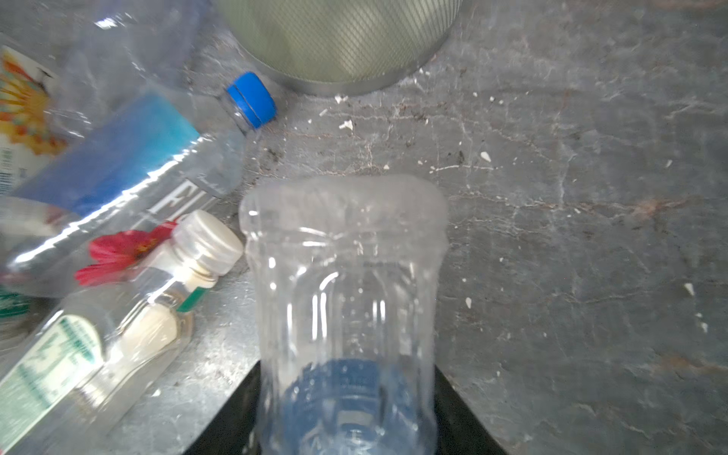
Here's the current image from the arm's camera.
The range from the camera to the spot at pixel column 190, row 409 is 17.9 cm.
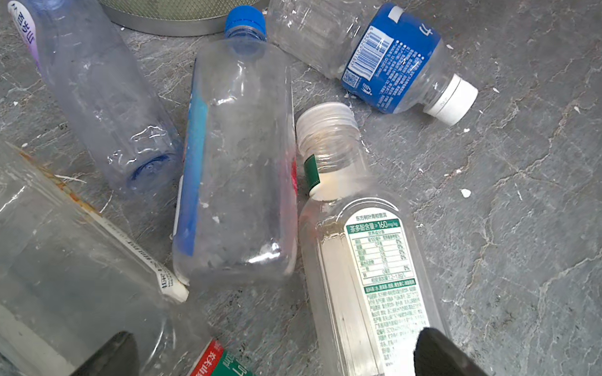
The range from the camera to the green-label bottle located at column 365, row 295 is 15.4 cm.
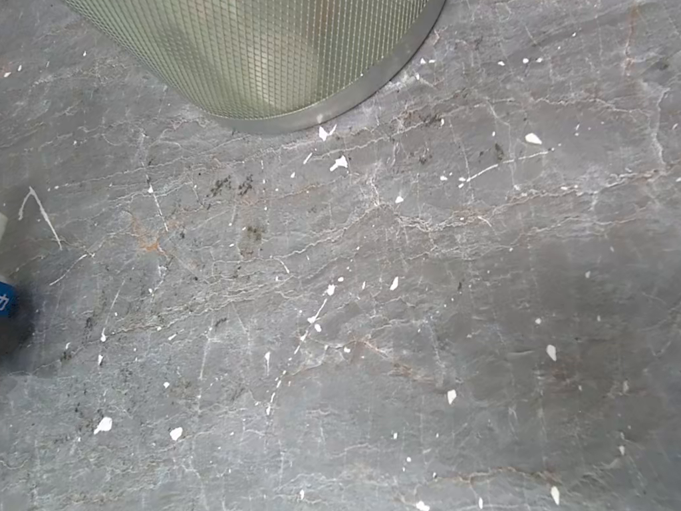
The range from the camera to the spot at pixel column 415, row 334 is 22.0 cm.
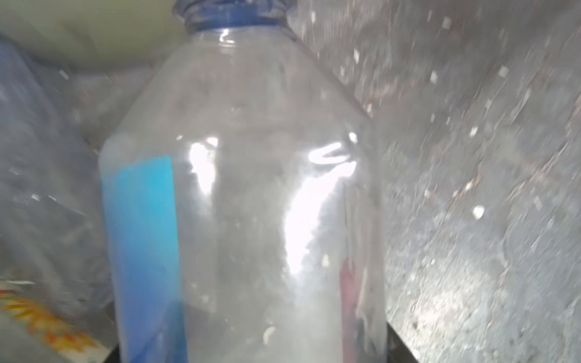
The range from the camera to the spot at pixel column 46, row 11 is 16.7 cm.
